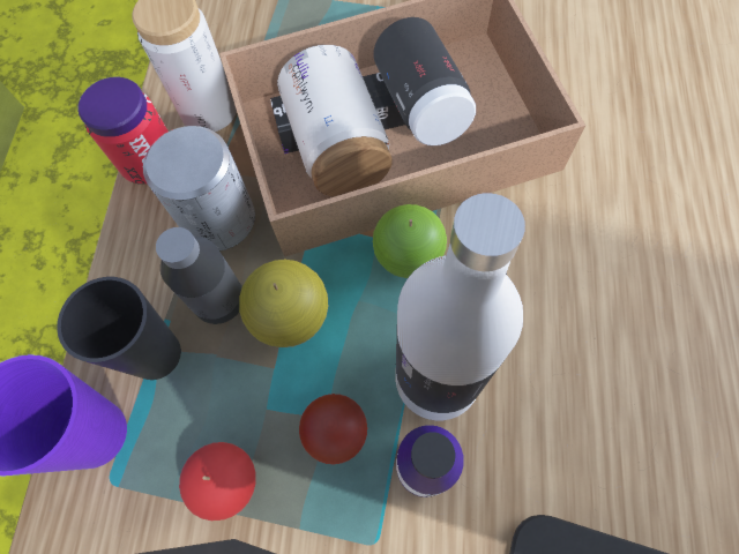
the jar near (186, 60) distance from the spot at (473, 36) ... 0.33 m
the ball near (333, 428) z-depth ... 0.46 m
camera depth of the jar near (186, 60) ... 0.54 m
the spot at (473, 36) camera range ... 0.67 m
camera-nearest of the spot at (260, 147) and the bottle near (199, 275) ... the bottle near (199, 275)
